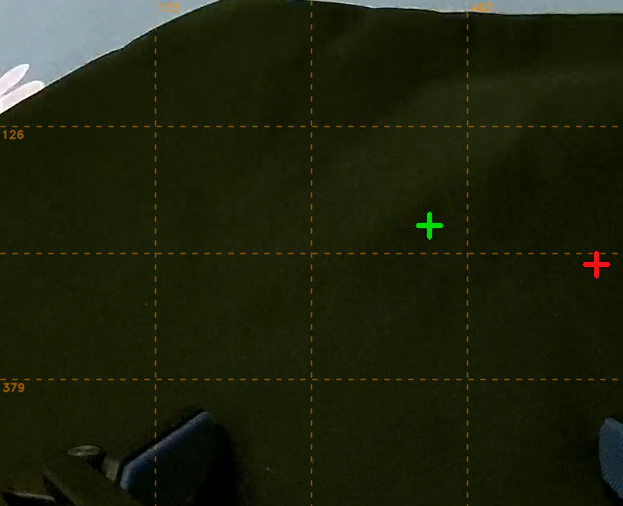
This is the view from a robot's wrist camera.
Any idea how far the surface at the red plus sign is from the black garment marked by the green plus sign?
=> roughly 2.0 inches
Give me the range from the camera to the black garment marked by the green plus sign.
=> roughly 6.9 inches
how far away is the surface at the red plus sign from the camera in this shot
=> roughly 6.4 inches
